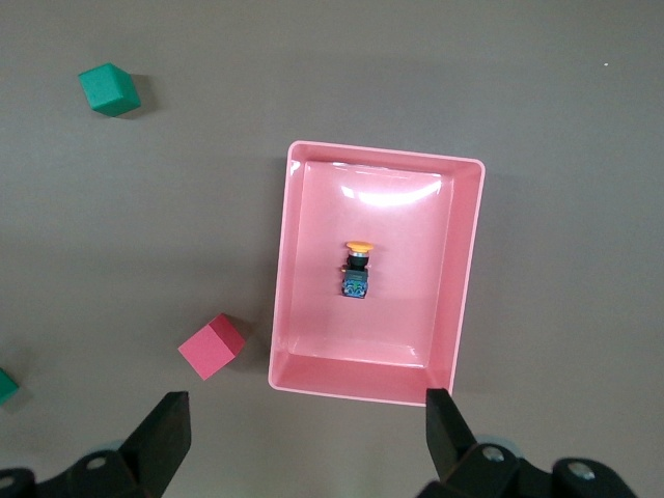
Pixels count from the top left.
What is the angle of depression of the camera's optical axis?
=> 82°
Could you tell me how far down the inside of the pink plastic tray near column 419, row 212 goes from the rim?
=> 9.5 cm
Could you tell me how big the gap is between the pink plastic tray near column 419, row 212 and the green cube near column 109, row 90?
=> 24.0 cm
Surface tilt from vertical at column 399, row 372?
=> 6°
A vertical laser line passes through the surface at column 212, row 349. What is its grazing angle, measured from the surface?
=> 88°
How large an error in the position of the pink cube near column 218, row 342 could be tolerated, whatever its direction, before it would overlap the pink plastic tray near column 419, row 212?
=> 5.4 cm
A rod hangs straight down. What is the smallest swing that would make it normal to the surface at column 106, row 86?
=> 0°
